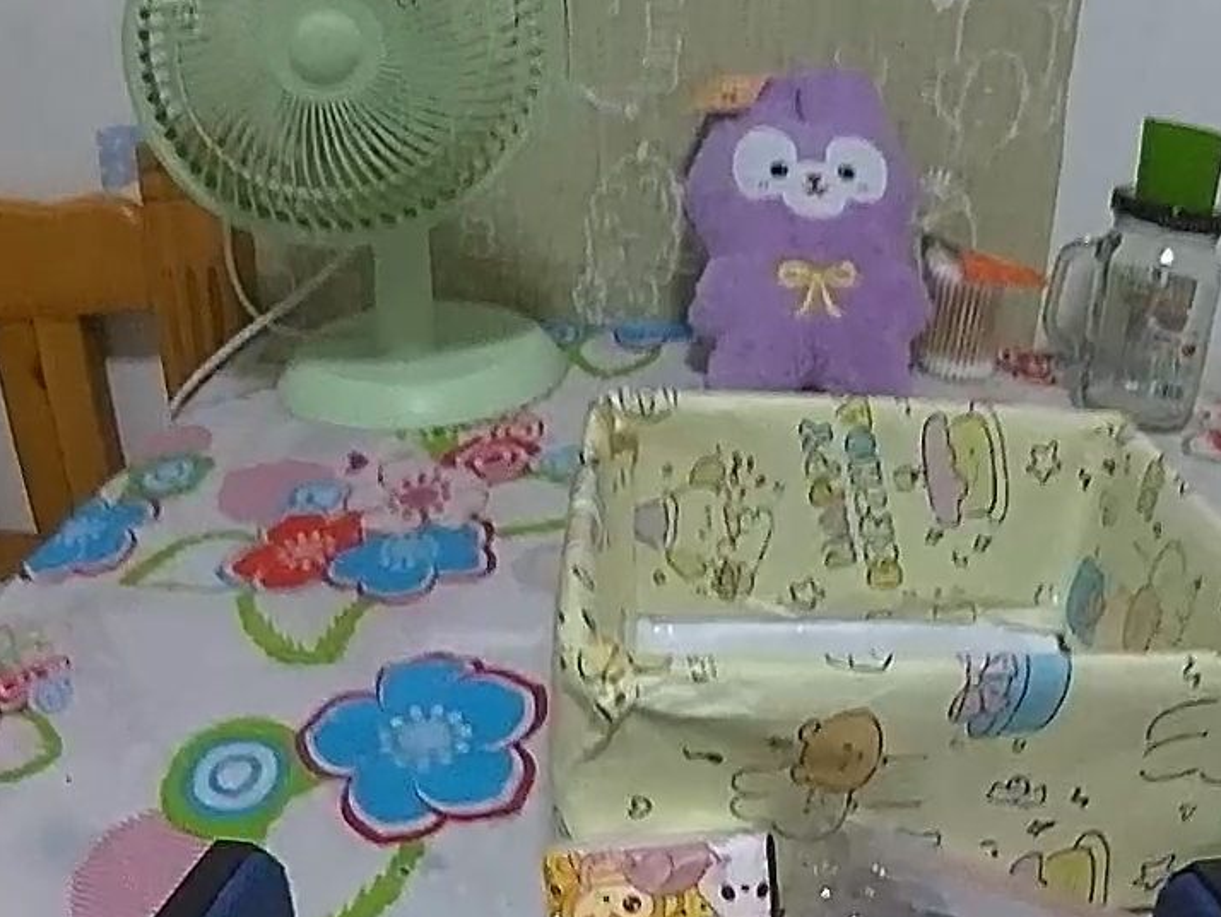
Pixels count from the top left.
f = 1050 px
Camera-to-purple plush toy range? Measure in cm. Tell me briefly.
The depth is 57.4 cm.
